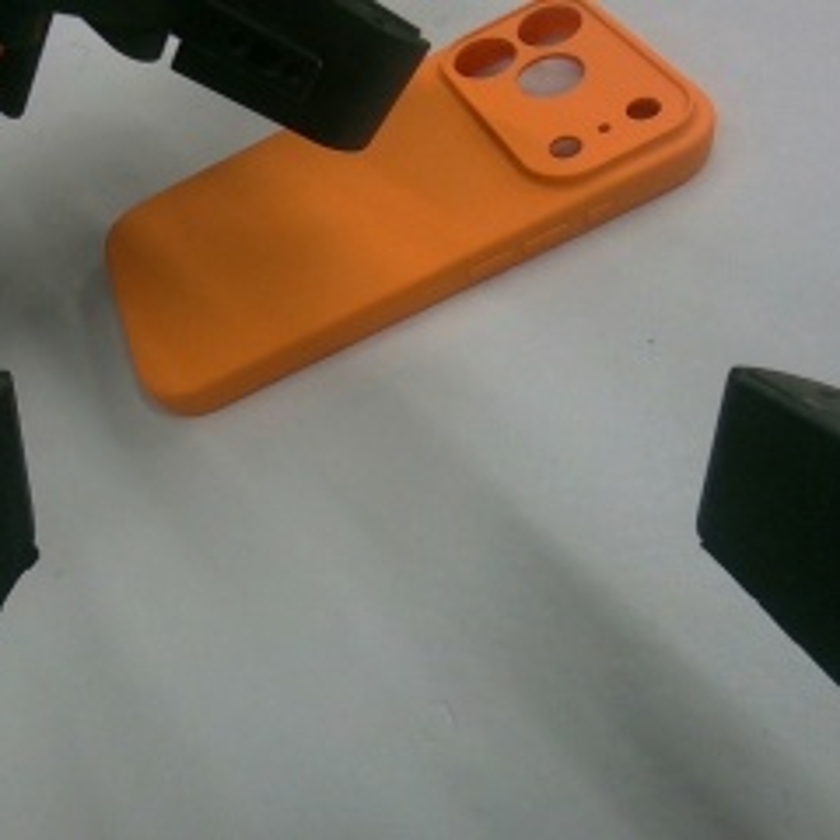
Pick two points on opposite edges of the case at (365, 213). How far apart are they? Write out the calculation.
True size ≈ 14.9 cm
Edges: (126, 333), (668, 62)
Size in the image = sqrt((668 - 126)^2 + (333 - 62)^2) = 606 px
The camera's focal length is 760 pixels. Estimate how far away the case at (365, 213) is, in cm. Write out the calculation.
Depth = focal length * true size / size in the image = 760 * 14.9 / 606 = 18.7 cm
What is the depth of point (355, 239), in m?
0.188
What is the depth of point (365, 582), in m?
0.155
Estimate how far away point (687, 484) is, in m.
0.145
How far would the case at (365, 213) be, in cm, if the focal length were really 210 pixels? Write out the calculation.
Depth = focal length * true size / size in the image = 210 * 14.9 / 606 = 5.2 cm
